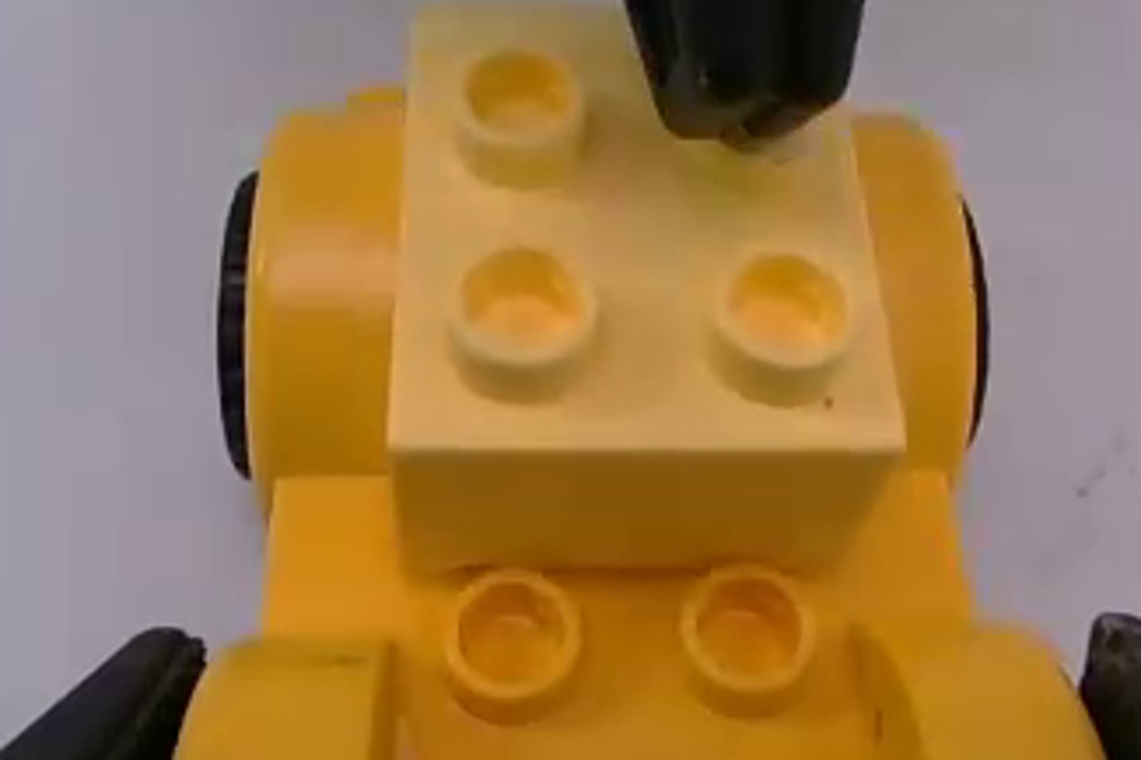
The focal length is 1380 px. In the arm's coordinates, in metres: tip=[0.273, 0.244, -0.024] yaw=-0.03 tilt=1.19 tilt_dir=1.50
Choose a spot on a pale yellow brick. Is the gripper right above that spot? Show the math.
Pale yellow brick: pixel (645, 499)
Where the gripper would land: (640, 705)
Offset right in the image ≈ 0.000 m
Offset up in the image ≈ 0.008 m
Image right, in the arm's axes = (cos(yaw), sin(yaw)) = (cos(-0.03), sin(-0.03)) = (1.000, -0.030)
Image up, in the arm's axes = (-sin(yaw), cos(yaw)) = (0.030, 1.000)
Move = offset right · image right + offset up · image up = 0.000 · (1.000, -0.030) + 0.008 · (0.030, 1.000) = (0.000, 0.008) m
Goal = tip + move = (0.273, 0.244) + (0.000, 0.008) = (0.273, 0.252) m
Length of the move = √(0.000² + 0.008²) = 0.008 m
Lined up (within 0.02 m)? 0.008 < 0.02, so yes
